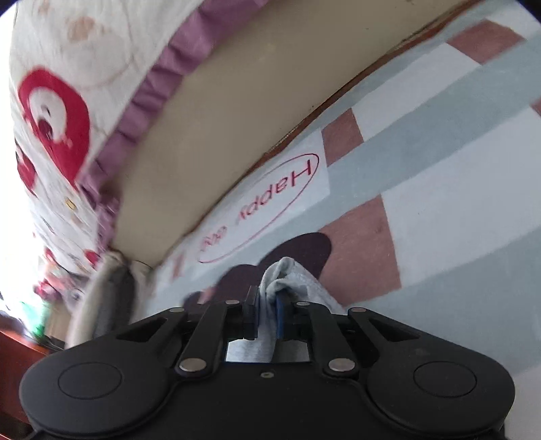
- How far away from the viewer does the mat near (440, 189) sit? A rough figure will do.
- Around 13 cm.
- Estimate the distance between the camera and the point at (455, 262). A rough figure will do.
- Around 10 cm.
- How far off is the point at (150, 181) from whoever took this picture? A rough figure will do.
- Around 41 cm.
